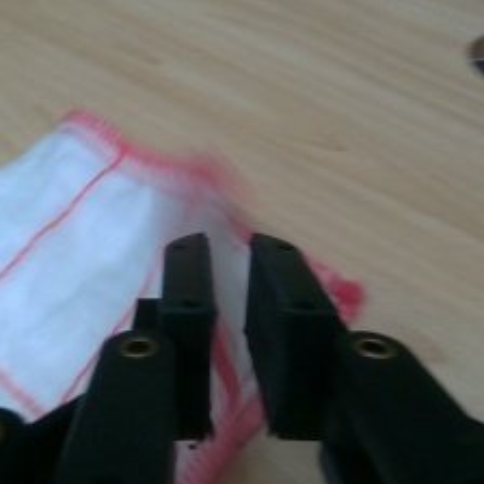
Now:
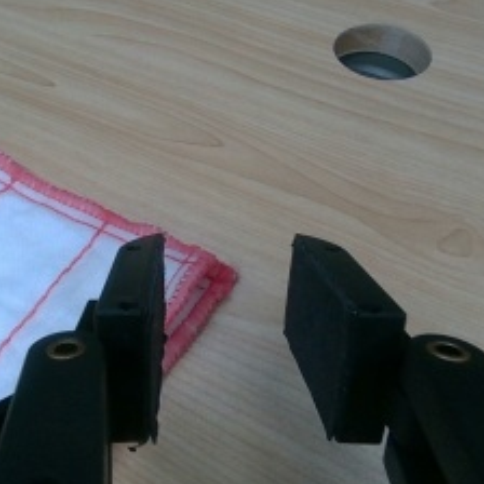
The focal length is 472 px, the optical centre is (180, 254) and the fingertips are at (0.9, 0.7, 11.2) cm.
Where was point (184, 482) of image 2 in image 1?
out of view
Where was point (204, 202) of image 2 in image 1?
[325, 209]
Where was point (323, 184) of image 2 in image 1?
[457, 206]
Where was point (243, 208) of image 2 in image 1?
[368, 222]
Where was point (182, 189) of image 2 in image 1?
[301, 192]
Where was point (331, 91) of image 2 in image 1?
[466, 102]
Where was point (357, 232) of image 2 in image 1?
out of view
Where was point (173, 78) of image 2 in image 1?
[290, 69]
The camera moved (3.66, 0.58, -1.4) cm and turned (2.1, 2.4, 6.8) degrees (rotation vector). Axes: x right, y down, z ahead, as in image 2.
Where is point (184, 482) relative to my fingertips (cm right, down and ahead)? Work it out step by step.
Same point in image 1: out of view, so can't triangulate
Depth by eye ≈ 13.8 cm
Right of the camera = (x - centre x) * depth / focal length = (184 - 180) * 13.8 / 472 = 0.1 cm
Down from the camera = (y - centre y) * depth / focal length = (482 - 254) * 13.8 / 472 = 6.7 cm
Offset = (right, down, depth) - fingertips = (0.1, 6.7, 13.8) - (0.9, 0.7, 11.2) = (-0.8, 6.0, 2.6) cm
Is that point where the fingertips would close? no
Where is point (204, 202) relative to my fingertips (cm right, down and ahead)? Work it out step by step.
Same point in image 1: (325, 209)
Lens distortion: small
Without the rotation = (325, 209) rotated by (-2.1, -2.4, -6.8) degrees = (298, 211)
Shift in x = 298 - 204 = 94 px
Pixels from centre = 298 - 180 = 118 px
Depth = (focal length * move right - pixels from centre * move ahead) / shift = (472 * 3.66 - 118 * (-1.4)) / 94 = (1727.52 - (-165.2)) / 94 = 1892.72 / 94 = 20.1 cm
Right of the camera = (x - centre x) * depth / focal length = (204 - 180) * 20.1 / 472 = 1.0 cm
Down from the camera = (y - centre y) * depth / focal length = (202 - 254) * 20.1 / 472 = -2.2 cm
Offset = (right, down, depth) - fingertips = (1.0, -2.2, 20.1) - (0.9, 0.7, 11.2) = (0.1, -2.9, 8.9) cm
Is that point where the fingertips would close? no
